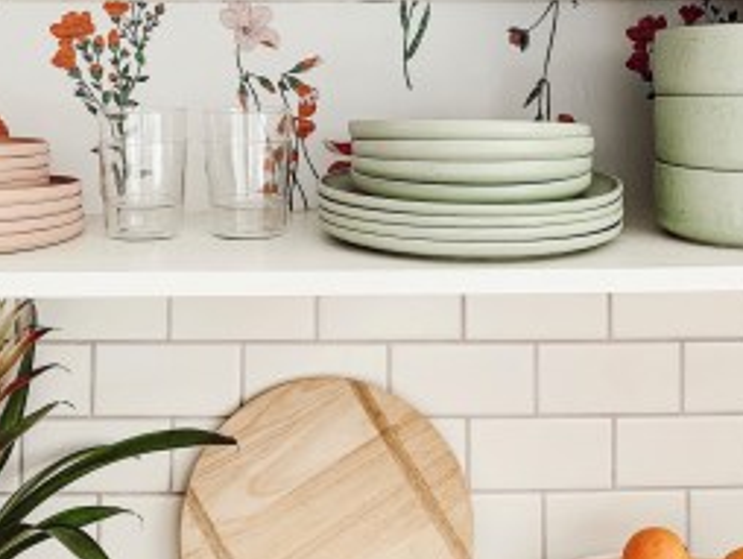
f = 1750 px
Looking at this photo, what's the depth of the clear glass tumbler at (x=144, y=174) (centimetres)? Approximately 166.0 centimetres
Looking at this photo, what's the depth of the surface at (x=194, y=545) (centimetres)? Approximately 181.2 centimetres
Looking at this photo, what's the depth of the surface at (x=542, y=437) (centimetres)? Approximately 184.9 centimetres
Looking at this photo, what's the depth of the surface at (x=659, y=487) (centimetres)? Approximately 185.8 centimetres
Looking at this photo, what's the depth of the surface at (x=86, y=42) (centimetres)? Approximately 181.0 centimetres
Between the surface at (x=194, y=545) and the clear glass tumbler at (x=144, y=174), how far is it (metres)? Approximately 0.416 metres
